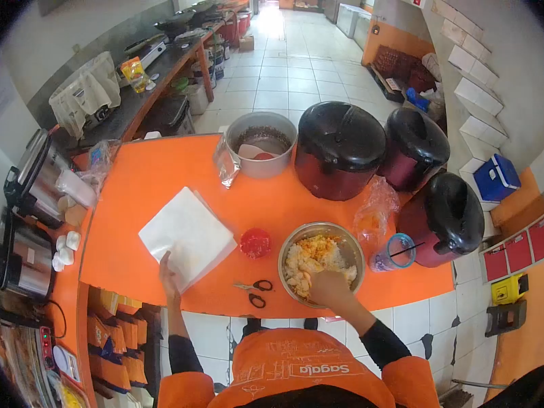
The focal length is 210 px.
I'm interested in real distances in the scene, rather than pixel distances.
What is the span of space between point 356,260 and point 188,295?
20.00 inches

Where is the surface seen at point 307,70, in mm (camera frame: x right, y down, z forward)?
(533, -2053, 2683)

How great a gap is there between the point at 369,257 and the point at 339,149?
1.186 feet

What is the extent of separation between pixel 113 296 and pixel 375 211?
1343 mm

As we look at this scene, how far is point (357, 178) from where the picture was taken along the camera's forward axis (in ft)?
1.907

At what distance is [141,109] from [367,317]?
1446 mm

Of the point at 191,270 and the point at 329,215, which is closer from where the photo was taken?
the point at 191,270

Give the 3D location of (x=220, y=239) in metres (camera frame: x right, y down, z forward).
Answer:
(-0.155, 0.107, 0.612)

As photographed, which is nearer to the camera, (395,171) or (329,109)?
(329,109)

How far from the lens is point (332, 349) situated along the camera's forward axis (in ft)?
1.046

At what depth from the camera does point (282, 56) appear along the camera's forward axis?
290.3 cm

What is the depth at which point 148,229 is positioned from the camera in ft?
2.035

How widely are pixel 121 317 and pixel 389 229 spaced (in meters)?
1.421

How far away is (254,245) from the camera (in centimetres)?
60.8

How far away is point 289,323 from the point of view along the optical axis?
49.73 inches

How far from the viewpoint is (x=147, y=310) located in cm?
106.3

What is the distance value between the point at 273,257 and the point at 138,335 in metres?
1.096

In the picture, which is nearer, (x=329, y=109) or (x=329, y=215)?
(x=329, y=109)

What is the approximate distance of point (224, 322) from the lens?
3.953 ft

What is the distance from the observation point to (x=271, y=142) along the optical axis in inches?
31.80

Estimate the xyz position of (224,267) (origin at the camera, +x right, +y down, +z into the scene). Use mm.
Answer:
(-140, 186, 586)
